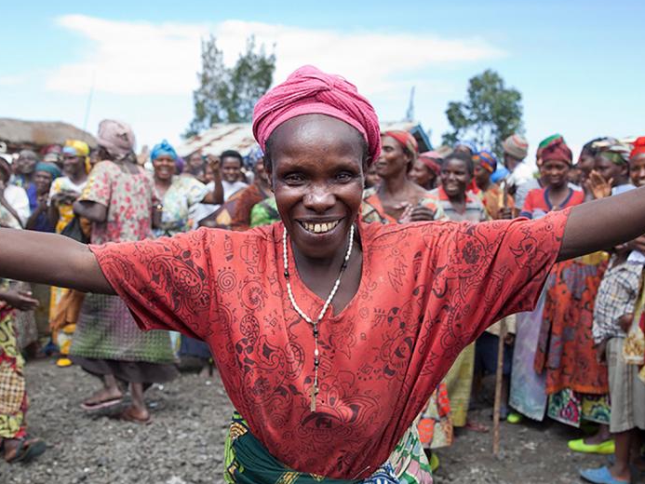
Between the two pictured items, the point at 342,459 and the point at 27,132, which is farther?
the point at 27,132

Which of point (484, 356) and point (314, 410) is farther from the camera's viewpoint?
point (484, 356)

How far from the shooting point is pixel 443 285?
1.80 metres

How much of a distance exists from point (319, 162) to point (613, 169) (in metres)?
4.74

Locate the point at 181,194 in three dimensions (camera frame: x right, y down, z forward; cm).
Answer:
(-148, -49, 768)

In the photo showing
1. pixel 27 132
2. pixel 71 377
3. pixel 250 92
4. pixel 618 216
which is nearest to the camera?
pixel 618 216

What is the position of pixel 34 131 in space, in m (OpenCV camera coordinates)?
(-11.50, -4.40, 29.16)

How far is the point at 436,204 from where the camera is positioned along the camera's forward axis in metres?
4.82

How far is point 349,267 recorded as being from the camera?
6.16 ft

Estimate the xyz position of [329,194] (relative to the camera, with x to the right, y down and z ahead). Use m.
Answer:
(0.02, -0.11, 1.75)

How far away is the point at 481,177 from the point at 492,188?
0.89 ft

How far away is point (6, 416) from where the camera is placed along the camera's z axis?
15.9 ft

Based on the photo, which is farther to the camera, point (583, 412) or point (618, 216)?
point (583, 412)

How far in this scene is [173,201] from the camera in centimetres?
755

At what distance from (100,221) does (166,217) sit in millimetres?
1362

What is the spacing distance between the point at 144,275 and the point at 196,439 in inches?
152

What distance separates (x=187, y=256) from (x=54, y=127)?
31042 mm

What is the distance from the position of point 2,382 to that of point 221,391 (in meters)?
2.18

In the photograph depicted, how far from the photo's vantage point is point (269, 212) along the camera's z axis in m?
5.20

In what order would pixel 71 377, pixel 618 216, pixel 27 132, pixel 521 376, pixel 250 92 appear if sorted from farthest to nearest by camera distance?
1. pixel 250 92
2. pixel 27 132
3. pixel 71 377
4. pixel 521 376
5. pixel 618 216

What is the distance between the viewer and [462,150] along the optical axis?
5878 millimetres

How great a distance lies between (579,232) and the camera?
5.64 feet

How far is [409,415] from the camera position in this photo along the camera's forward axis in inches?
70.9
